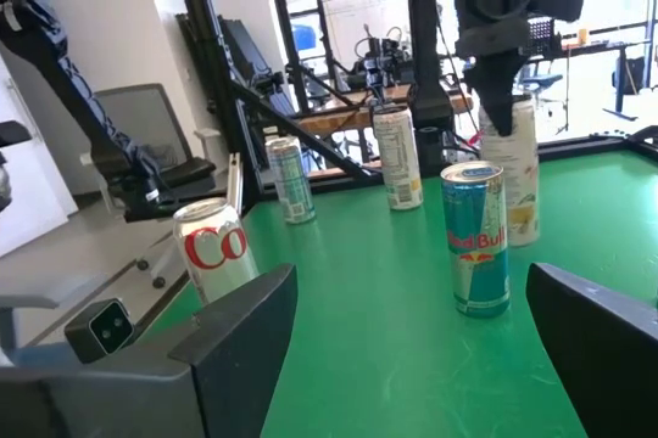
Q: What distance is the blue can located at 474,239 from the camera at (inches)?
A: 13.0 inches.
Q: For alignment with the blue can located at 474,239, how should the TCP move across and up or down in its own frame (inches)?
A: Right 2.5 inches, down 3.0 inches.
